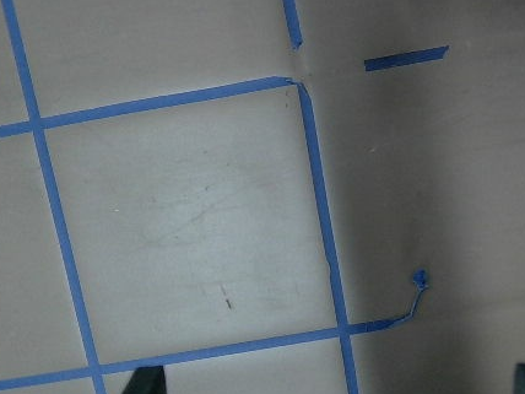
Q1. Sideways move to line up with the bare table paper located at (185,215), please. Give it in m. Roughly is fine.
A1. Estimate: 0.12 m left.

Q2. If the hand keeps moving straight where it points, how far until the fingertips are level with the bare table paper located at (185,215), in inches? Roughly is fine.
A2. Estimated 14 in.

